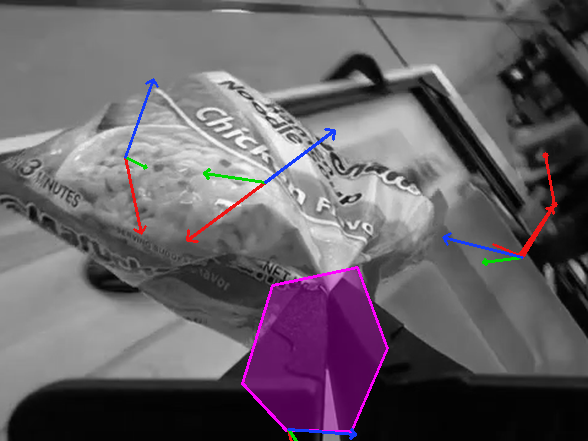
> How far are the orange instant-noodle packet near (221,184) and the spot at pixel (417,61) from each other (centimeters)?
340.6 centimetres
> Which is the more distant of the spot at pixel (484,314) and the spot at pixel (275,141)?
the spot at pixel (484,314)
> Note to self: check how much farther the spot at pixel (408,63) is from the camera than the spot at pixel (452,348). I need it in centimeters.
261.5 centimetres
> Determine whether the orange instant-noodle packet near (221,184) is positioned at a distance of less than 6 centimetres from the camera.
no
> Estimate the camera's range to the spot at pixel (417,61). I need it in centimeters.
312.4 centimetres
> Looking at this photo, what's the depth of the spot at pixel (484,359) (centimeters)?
38.6 centimetres
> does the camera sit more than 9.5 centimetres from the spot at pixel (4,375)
yes
